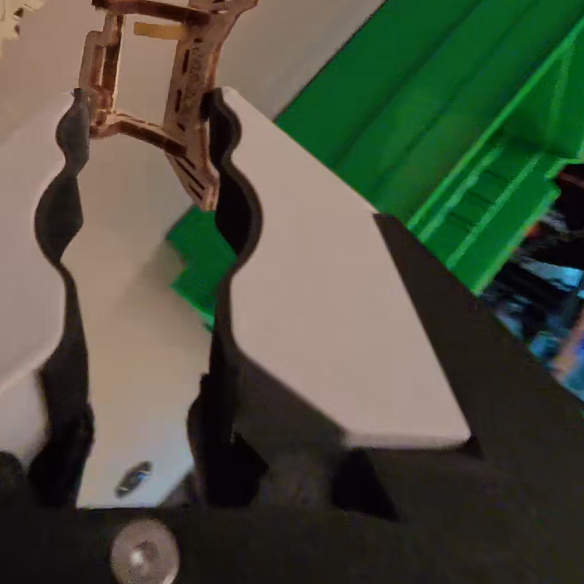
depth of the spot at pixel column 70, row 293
Somewhere near 7.6 centimetres.
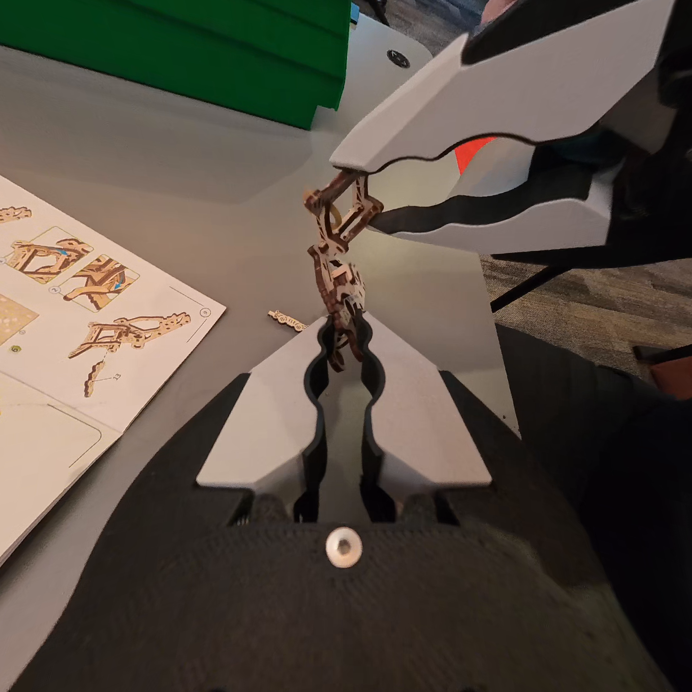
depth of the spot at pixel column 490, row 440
Somewhere near 7.2 centimetres.
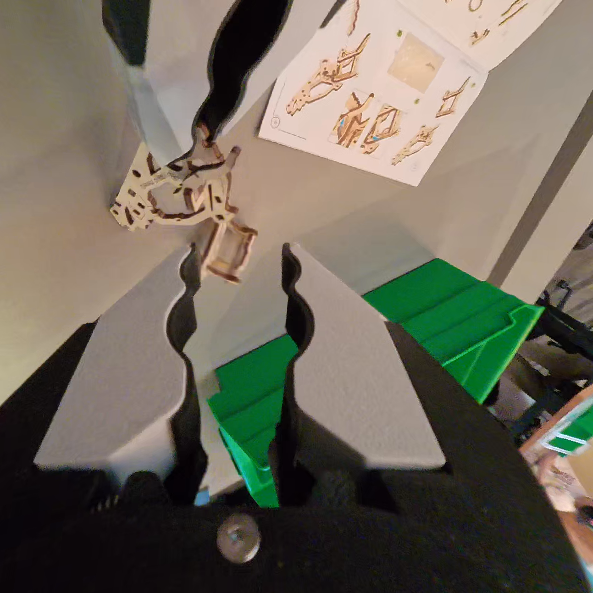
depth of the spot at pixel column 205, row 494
Somewhere near 49.3 centimetres.
